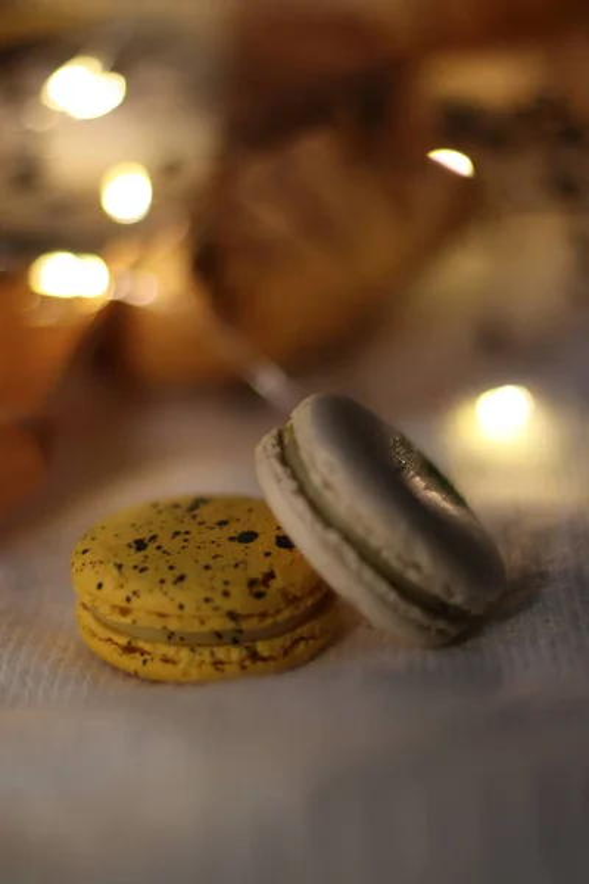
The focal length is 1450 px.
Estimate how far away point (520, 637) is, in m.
0.245
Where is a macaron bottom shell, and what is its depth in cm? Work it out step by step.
Position in the image: (209, 656)
Opposite edges: (94, 653), (333, 638)
Apparent span = √((333 - 94)² + (653 - 638)²) = 239 px
Real span ≈ 4.0 cm
Depth = focal length · real span / apparent span = 1450 · 4.0 / 239 = 24.3 cm
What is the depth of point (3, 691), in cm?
24.3
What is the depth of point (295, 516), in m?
0.244
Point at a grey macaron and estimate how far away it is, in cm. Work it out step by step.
Position in the image: (380, 522)
Opposite edges: (289, 422), (474, 619)
Apparent span = √((474 - 289)² + (619 - 422)²) = 270 px
Real span ≈ 4.5 cm
Depth = focal length · real span / apparent span = 1450 · 4.5 / 270 = 24.2 cm
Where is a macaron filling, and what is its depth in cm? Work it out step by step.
Position in the image: (217, 635)
Opposite edges: (102, 623), (332, 606)
Apparent span = √((332 - 102)² + (623 - 606)²) = 231 px
Real span ≈ 3.9 cm
Depth = focal length · real span / apparent span = 1450 · 3.9 / 231 = 24.5 cm
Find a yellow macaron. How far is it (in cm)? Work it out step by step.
Position in the image: (199, 591)
Opposite edges: (72, 576), (334, 609)
Apparent span = √((334 - 72)² + (609 - 576)²) = 264 px
Real span ≈ 4.5 cm
Depth = focal length · real span / apparent span = 1450 · 4.5 / 264 = 24.7 cm
